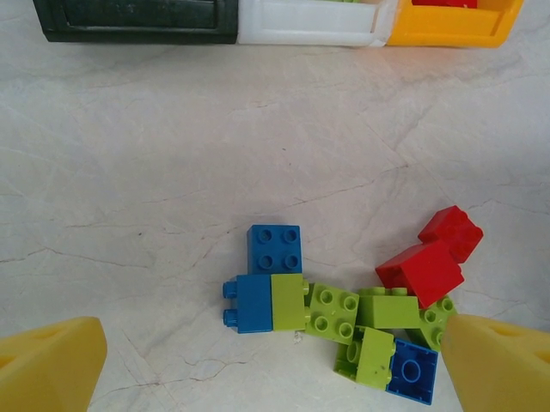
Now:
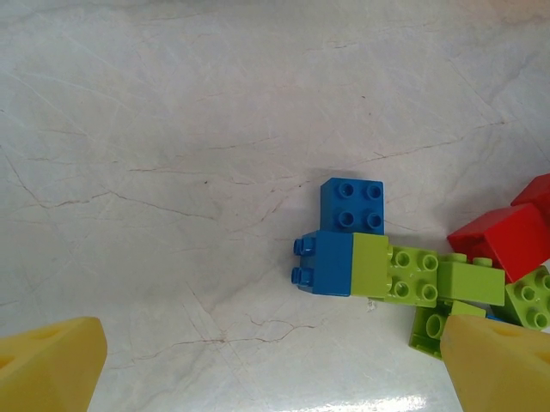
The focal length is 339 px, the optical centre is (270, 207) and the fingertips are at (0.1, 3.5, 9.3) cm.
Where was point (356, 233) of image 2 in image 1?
[274, 274]
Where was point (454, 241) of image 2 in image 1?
[381, 273]
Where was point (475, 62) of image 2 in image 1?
[381, 115]
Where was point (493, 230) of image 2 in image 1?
[408, 261]
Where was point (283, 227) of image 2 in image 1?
[213, 271]
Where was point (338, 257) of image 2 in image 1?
[257, 297]
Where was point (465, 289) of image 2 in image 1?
[383, 318]
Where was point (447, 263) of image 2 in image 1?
[368, 296]
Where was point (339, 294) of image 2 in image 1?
[263, 331]
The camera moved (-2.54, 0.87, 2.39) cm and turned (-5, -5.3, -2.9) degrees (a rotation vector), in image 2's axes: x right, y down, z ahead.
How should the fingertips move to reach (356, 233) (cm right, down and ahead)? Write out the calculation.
Same point in image 1: (274, 274)
Lens distortion: small
Without the rotation = (274, 274) rotated by (5, 5.3, 2.9) degrees = (303, 245)
Shift in x = 303 - 356 = -53 px
Pixels from centre = 303 - 270 = 33 px
Depth = (focal length * move right - pixels from centre * move ahead) / shift = (339 * (-2.54) - 33 * 2.39) / (-53) = (-861.06 - 78.87) / (-53) = -939.93 / (-53) = 17.7 cm
Right of the camera = (x - centre x) * depth / focal length = (356 - 270) * 17.7 / 339 = 4.5 cm
Down from the camera = (y - centre y) * depth / focal length = (233 - 207) * 17.7 / 339 = 1.4 cm
Offset = (right, down, depth) - fingertips = (4.5, 1.4, 17.7) - (0.1, 3.5, 9.3) = (4.4, -2.1, 8.4) cm
Between the fingers? no
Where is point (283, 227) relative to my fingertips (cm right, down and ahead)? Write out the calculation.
Same point in image 1: (213, 271)
Lens distortion: small
Without the rotation = (213, 271) rotated by (5, 5.3, 2.9) degrees = (243, 238)
Shift in x = 243 - 283 = -40 px
Pixels from centre = 243 - 270 = -27 px
Depth = (focal length * move right - pixels from centre * move ahead) / shift = (339 * (-2.54) - (-27) * 2.39) / (-40) = (-861.06 - (-64.53)) / (-40) = -796.53 / (-40) = 19.9 cm
Right of the camera = (x - centre x) * depth / focal length = (283 - 270) * 19.9 / 339 = 0.8 cm
Down from the camera = (y - centre y) * depth / focal length = (227 - 207) * 19.9 / 339 = 1.2 cm
Offset = (right, down, depth) - fingertips = (0.8, 1.2, 19.9) - (0.1, 3.5, 9.3) = (0.7, -2.3, 10.6) cm
Between the fingers? no
